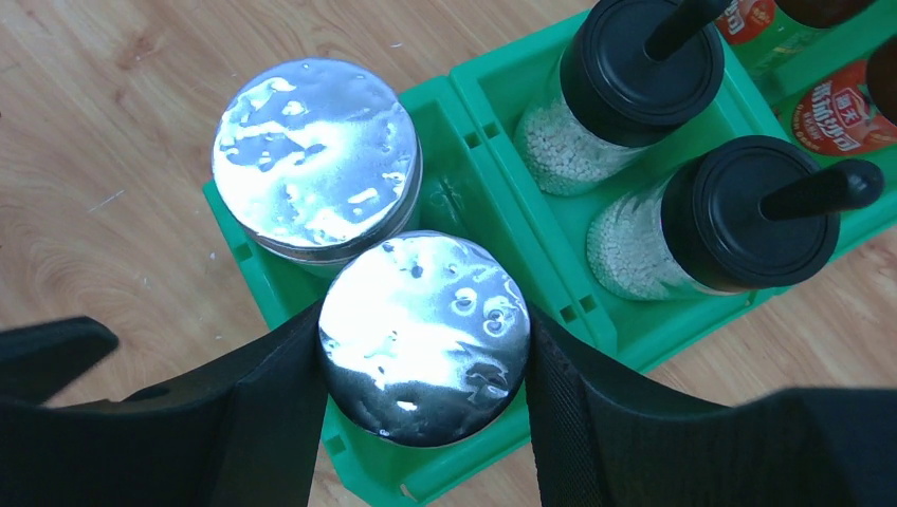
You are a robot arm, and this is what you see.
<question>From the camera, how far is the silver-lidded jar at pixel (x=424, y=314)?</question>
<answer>About 11.5 centimetres.</answer>
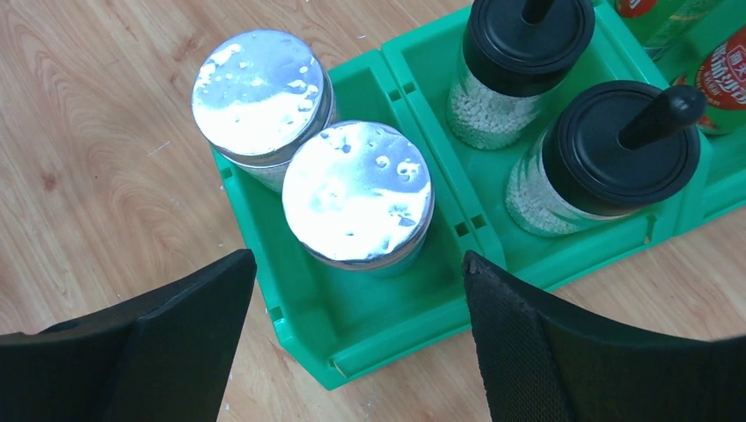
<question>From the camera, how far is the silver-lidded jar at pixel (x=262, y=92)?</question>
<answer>About 15.1 centimetres.</answer>
